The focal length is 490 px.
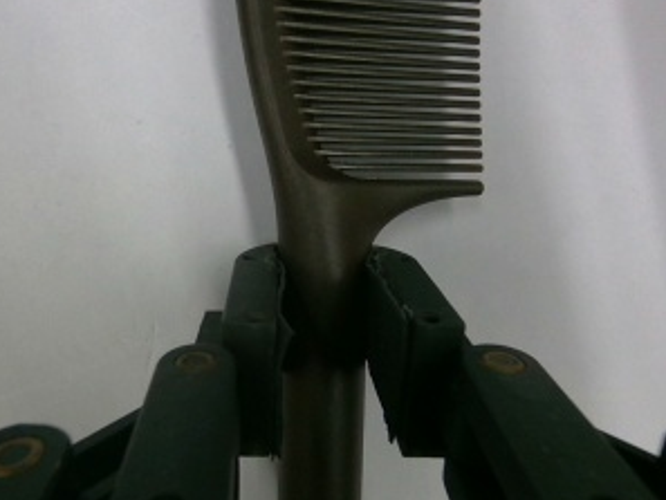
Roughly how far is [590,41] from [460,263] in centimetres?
5.9

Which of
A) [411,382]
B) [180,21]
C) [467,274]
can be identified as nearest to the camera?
[411,382]

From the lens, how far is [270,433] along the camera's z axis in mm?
72

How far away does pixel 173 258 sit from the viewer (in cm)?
10.5

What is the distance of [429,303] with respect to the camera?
77mm

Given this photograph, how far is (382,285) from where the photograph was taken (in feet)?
0.270

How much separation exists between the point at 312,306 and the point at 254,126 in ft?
0.140

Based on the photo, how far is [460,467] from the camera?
0.227 ft

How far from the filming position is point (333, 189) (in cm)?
8.5

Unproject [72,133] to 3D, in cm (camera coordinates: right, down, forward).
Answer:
(-5.5, -2.5, 9.7)

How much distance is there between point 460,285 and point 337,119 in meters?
0.055

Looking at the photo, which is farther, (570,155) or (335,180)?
(570,155)

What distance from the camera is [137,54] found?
9.8 centimetres

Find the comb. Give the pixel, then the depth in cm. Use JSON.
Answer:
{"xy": [368, 102], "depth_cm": 8.7}

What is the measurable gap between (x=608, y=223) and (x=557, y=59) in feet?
0.135

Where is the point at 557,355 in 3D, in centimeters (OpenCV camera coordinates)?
(5.6, 2.6, 12.8)

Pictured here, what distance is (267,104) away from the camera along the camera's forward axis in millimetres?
83
